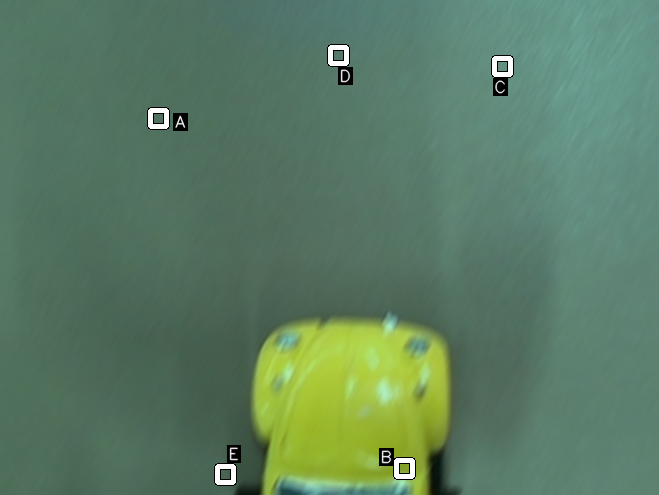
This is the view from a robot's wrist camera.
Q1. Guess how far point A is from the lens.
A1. 16.5 cm

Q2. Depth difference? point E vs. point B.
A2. 3.2 cm

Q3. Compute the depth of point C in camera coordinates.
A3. 15.5 cm

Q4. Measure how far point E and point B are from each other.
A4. 5.4 cm

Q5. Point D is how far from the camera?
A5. 15.8 cm

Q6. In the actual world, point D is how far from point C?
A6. 4.1 cm

